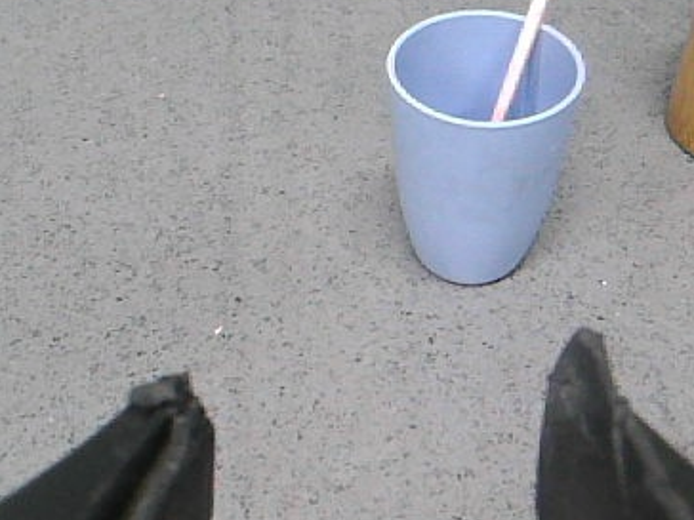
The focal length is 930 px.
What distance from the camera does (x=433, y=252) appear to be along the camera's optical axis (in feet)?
1.366

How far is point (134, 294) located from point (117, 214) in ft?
0.183

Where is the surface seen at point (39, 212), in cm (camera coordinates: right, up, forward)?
(-15.2, 2.4, 47.3)

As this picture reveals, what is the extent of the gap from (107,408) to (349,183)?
16.6 cm

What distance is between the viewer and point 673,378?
0.390 meters

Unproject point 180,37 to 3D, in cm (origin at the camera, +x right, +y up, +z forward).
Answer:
(-10.2, 13.7, 57.5)

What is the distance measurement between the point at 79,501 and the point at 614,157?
17.33 inches

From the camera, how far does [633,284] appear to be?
426mm

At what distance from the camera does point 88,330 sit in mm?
420

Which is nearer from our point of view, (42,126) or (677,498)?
(677,498)

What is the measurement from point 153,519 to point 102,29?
53.3 centimetres

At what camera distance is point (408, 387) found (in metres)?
0.392

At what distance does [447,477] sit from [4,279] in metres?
0.226

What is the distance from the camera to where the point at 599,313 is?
41.5 centimetres

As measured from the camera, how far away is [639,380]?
0.390 metres

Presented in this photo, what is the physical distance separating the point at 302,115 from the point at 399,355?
6.91 inches

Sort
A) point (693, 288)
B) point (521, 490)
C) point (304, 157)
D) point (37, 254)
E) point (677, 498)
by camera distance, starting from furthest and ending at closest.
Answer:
point (304, 157)
point (37, 254)
point (693, 288)
point (521, 490)
point (677, 498)

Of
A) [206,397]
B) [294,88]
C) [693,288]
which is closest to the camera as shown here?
[206,397]

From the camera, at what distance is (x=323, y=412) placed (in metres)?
0.386

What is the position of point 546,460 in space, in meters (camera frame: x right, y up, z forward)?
(0.026, -0.026, 0.121)

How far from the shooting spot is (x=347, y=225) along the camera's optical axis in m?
0.458

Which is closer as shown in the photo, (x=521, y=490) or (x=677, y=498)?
(x=677, y=498)
